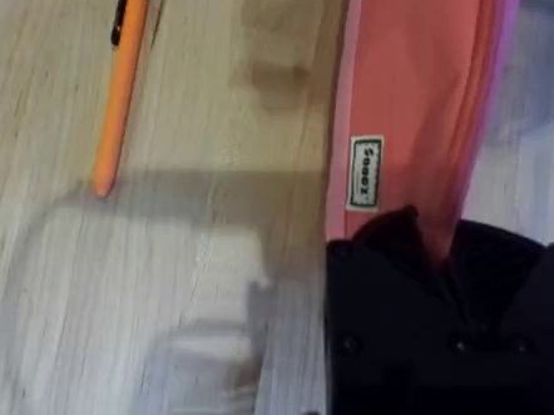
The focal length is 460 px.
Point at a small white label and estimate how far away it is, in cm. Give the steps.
Position in the image: (366, 172)
Edges: (363, 210), (367, 135)
Size in the image = sqrt((367 - 363)^2 + (210 - 135)^2) = 75 px
Real size: about 3.4 cm
Depth = focal length * real size / size in the image = 460 * 3.4 / 75 = 20.9 cm
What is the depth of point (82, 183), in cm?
24.4
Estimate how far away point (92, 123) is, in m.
0.248
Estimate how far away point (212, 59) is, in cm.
26.1
